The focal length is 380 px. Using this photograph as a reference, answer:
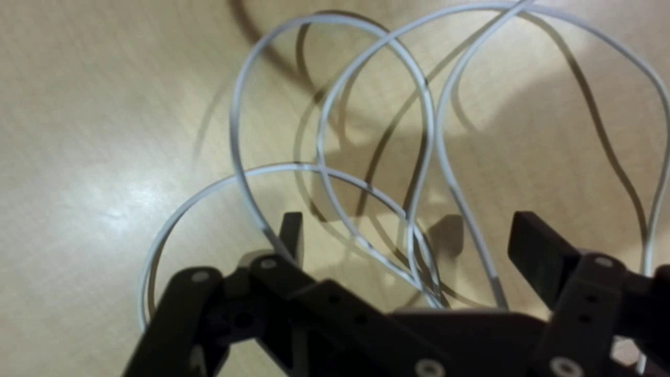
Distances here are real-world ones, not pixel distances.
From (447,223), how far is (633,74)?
0.107 metres

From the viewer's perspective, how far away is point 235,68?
0.549 feet

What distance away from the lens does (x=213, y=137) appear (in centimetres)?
17.4

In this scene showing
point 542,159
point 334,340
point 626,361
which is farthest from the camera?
point 626,361

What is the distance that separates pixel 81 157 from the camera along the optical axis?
0.173 meters

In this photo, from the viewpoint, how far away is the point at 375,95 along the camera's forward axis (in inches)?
6.79

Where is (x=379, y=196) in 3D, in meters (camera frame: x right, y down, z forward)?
(0.020, 0.003, 0.184)

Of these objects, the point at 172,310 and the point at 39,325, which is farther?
the point at 39,325

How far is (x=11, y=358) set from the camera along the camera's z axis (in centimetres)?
19.4

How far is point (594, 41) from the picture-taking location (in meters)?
0.171

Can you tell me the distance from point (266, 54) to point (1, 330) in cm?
18.8

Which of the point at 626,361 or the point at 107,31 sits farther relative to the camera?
the point at 626,361

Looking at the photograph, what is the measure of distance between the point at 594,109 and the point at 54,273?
26.7 centimetres

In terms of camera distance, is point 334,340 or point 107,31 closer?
point 334,340

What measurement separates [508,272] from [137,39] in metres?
0.205

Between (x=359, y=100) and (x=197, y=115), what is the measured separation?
0.073 meters

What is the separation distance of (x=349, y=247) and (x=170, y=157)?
94mm

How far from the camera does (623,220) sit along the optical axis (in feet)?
0.629

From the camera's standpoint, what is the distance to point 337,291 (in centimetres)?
9.4

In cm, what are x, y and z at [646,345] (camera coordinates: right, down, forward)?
(9.2, 4.6, 11.4)

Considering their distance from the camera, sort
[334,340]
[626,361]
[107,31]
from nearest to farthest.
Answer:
[334,340]
[107,31]
[626,361]

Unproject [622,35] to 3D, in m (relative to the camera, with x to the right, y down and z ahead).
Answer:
(0.126, -0.068, 0.170)

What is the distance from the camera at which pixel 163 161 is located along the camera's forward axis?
6.91 inches
